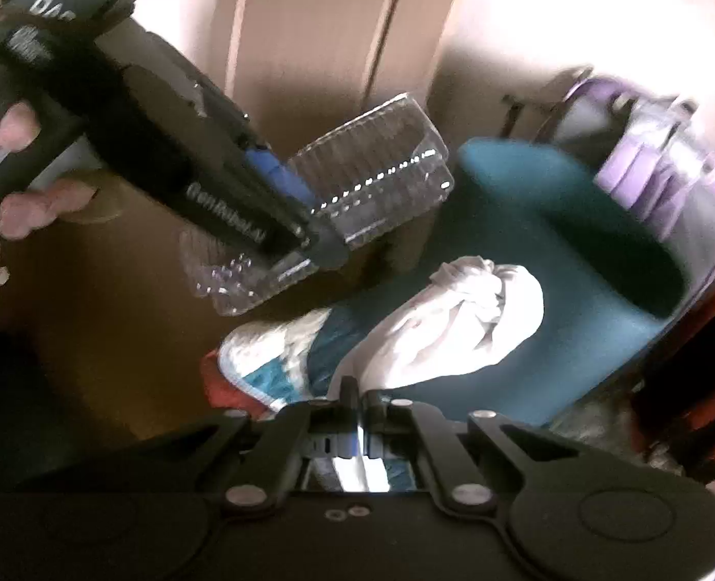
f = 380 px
What margin of depth does pixel (588, 256) have over pixel (498, 404)? I need it in mm. Just the number.
=> 92
what depth is pixel (196, 184) at
I need it in mm. Just the number.
=> 93
Pixel (564, 117) nearer to the lens than pixel (418, 337)?
=> No.
What distance is there between pixel (564, 117) and pixel (498, 404)? I need it in mm. Just the number.
=> 366
Pixel (418, 337) and pixel (196, 184): distance? I need it in mm. Just the number.
=> 85
What's the camera depth reading for pixel (644, 368)? I need it in mm. Just the number.
=> 450
Measure pixel (644, 368) to pixel (588, 256), straight line. I need it in mm. Just the number.
=> 233
